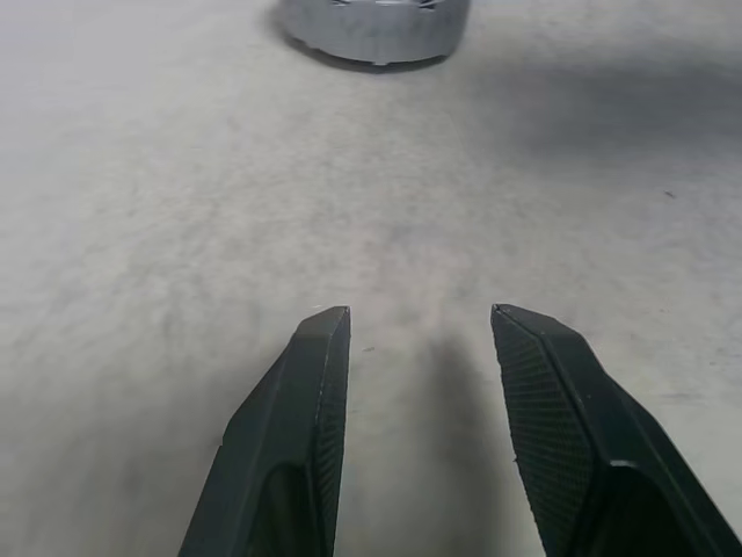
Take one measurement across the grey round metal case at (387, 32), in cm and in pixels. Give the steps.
Real size ~ 7.6 cm
Edge pixels: (288, 32), (462, 32)
Size in pixels = 462 - 288 = 174 px
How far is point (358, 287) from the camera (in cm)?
12.1
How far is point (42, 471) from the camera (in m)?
0.088
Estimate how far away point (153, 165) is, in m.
0.146
